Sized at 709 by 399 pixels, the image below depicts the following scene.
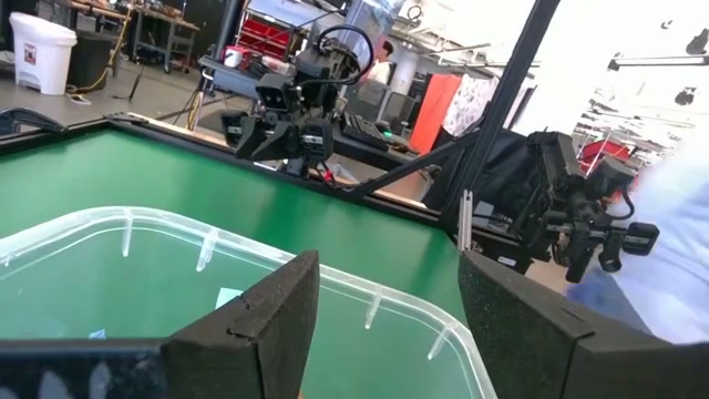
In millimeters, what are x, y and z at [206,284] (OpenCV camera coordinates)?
(-73, 39, 173)

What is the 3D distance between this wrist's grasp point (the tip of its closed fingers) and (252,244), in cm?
9.2

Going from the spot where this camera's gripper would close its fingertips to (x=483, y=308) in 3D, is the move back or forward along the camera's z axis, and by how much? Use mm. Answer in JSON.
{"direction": "back", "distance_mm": 21}

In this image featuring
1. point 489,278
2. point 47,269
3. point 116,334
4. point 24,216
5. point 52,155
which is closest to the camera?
point 489,278

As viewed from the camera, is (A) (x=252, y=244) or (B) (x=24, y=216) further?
(B) (x=24, y=216)

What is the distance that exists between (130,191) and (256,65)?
0.78 metres

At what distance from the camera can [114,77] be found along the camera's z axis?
4468 mm

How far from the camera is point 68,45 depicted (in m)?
3.31

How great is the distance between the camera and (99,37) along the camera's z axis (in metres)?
3.75

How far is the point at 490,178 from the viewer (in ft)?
5.79

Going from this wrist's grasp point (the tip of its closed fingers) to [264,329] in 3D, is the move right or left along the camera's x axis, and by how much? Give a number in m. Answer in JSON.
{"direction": "left", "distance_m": 0.026}

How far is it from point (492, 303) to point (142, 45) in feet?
19.95

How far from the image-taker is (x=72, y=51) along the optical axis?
11.384 feet

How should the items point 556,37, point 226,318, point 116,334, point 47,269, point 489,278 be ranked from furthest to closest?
point 556,37 → point 116,334 → point 47,269 → point 489,278 → point 226,318

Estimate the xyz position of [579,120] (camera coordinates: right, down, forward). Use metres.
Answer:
(2.333, -0.867, 3.735)

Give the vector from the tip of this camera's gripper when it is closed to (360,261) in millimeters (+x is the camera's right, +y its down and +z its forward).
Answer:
(-6, 68, 432)

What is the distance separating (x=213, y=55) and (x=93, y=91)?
3.69 m

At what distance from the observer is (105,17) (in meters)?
4.01

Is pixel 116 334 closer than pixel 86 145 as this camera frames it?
Yes

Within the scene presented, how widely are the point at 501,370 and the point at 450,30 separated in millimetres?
4927

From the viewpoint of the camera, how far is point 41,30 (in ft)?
10.35

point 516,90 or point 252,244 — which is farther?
point 516,90

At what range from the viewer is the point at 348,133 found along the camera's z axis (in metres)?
1.18

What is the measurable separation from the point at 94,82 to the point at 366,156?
4080mm

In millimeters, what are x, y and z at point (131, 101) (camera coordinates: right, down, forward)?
(-2470, -1107, 3881)

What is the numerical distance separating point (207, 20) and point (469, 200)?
222.29 inches

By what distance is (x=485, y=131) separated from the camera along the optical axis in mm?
746
